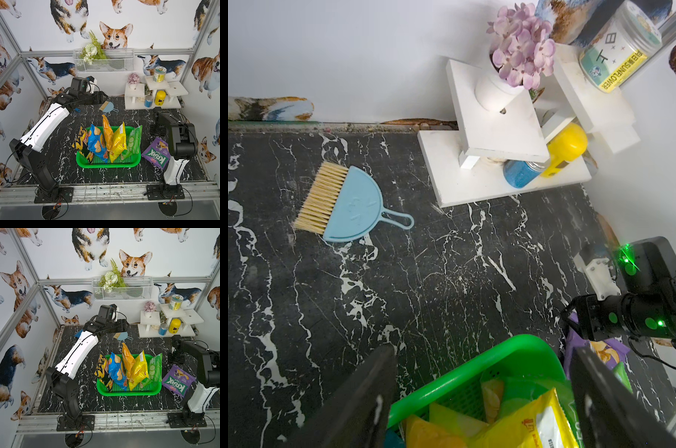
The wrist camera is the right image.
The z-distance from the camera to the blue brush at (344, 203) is 40.9 centimeters.
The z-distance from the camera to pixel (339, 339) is 35.6 centimeters.
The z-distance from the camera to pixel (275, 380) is 32.3 centimeters.
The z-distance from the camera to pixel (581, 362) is 8.3 centimeters.
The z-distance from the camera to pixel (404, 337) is 38.1 centimeters.
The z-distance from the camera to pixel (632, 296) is 34.9 centimeters.
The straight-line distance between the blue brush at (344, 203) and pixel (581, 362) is 39.3 centimeters.
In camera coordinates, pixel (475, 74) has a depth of 38.5 centimeters.
